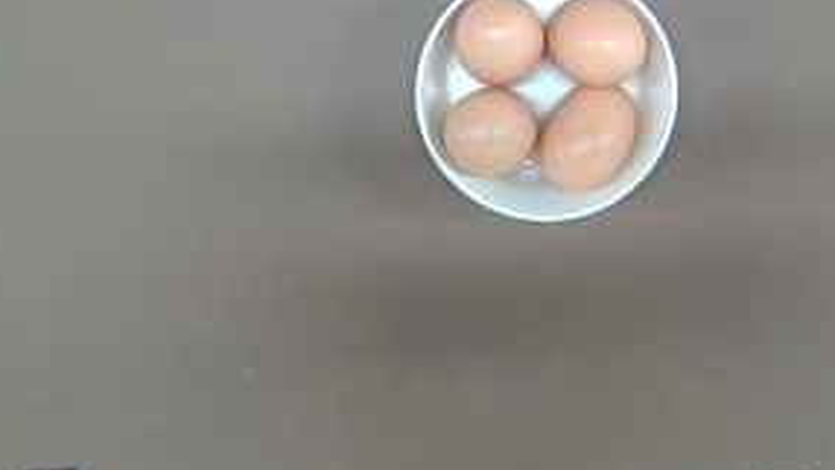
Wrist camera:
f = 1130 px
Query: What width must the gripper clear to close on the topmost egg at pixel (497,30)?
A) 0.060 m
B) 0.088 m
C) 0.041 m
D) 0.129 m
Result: C
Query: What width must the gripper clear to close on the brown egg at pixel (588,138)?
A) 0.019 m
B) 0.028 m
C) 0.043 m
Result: C
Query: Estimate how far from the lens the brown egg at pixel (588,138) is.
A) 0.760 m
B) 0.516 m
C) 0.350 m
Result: B
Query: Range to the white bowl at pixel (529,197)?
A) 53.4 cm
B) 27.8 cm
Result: A
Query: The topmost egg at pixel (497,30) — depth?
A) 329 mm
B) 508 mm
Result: B
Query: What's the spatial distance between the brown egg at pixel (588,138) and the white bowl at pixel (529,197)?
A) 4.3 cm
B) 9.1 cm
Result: A
